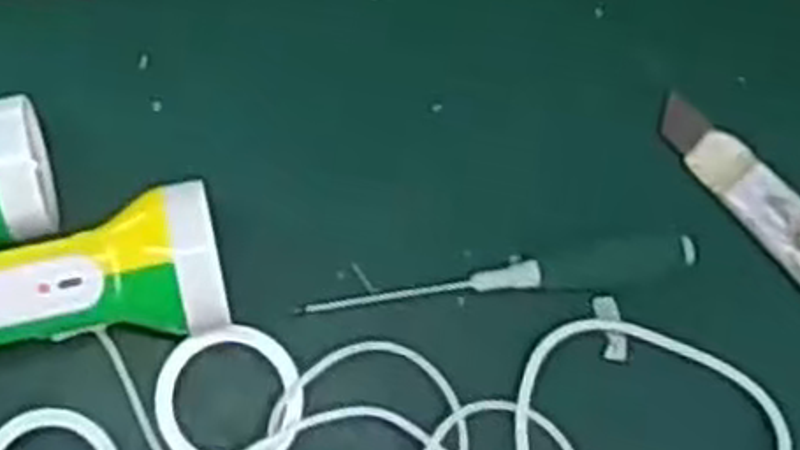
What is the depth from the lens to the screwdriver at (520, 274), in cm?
46.9
